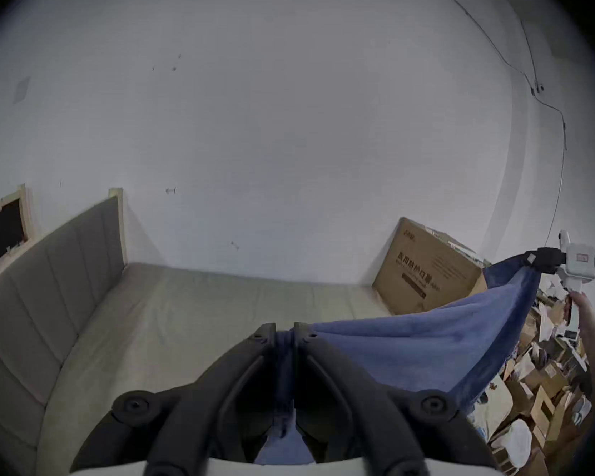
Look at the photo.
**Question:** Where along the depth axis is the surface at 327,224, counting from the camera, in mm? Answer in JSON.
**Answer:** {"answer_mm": 1039}

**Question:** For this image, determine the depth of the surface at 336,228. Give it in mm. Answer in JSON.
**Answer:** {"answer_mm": 1062}

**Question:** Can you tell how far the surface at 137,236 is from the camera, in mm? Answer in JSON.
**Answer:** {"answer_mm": 796}

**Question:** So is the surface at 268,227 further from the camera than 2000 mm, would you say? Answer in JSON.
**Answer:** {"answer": false}

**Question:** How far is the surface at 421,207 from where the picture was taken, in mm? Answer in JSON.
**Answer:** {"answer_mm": 1147}

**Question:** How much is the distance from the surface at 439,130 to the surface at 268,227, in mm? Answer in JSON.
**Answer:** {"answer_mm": 1189}

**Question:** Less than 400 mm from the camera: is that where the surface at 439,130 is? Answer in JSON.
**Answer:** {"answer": false}

